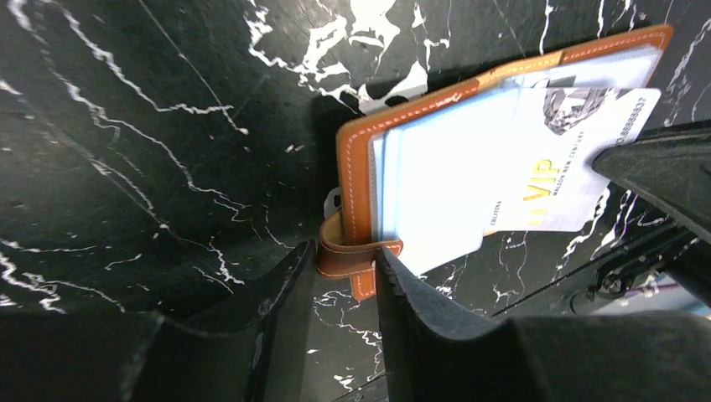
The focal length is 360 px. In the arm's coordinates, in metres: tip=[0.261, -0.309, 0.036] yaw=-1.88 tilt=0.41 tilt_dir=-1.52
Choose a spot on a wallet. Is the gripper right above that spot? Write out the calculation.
Wallet: at (349, 246)
Where the gripper would land: (343, 247)
Offset right in the picture ≈ 0.000 m
Offset up in the picture ≈ 0.007 m
Picture right, in the arm's axes = (cos(yaw), sin(yaw)) = (cos(-1.88), sin(-1.88)) = (-0.304, -0.953)
Picture up, in the arm's axes = (-sin(yaw), cos(yaw)) = (0.953, -0.304)
Move = offset right × picture right + offset up × picture up = 0.000 × (-0.304, -0.953) + 0.007 × (0.953, -0.304) = (0.007, -0.002) m
Target = tip + move = (0.261, -0.309) + (0.007, -0.002) = (0.268, -0.311) m
Distance to move = √(0.007² + (-0.002)²) = 0.007 m
Lined up (within 0.02 m)? 0.007 < 0.02, so yes
